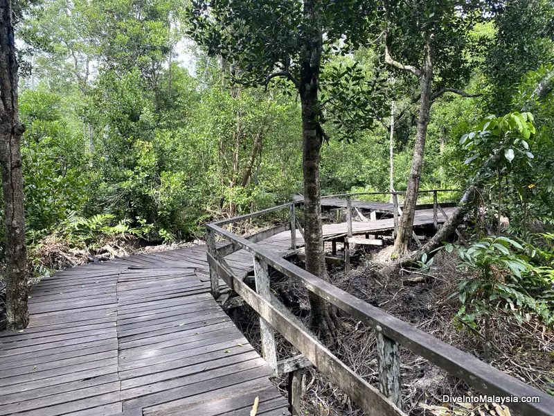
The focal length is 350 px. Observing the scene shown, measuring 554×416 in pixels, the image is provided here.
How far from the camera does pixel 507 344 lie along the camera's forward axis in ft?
14.4

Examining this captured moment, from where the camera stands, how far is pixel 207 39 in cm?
492

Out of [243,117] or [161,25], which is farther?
[161,25]

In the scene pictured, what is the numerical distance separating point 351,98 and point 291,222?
3.89 m

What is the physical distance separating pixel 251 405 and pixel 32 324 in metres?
3.07

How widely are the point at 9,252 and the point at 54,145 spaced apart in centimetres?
666

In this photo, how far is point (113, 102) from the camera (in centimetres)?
1003

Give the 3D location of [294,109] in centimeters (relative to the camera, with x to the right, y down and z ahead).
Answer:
(61, -340, 1220)

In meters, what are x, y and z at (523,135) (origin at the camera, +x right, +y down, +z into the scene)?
(2.50, -0.73, 3.56)

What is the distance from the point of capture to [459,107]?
18031 millimetres

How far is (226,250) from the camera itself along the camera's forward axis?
5.55 metres

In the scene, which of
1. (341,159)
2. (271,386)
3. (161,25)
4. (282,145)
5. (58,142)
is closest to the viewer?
(271,386)

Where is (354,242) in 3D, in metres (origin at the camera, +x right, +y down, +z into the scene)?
(2.18, 0.96, 9.86)

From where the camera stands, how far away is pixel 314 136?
516cm

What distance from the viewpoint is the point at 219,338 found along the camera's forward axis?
3.50 metres

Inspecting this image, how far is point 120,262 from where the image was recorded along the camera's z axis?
23.4 feet

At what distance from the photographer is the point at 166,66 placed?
22.2 meters

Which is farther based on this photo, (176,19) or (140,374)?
(176,19)

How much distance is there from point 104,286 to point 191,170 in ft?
20.3

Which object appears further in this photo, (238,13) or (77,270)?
(77,270)

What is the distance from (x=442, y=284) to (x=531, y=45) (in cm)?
604

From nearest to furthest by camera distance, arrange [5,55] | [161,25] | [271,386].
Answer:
[271,386] → [5,55] → [161,25]

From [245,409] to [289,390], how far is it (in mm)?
885
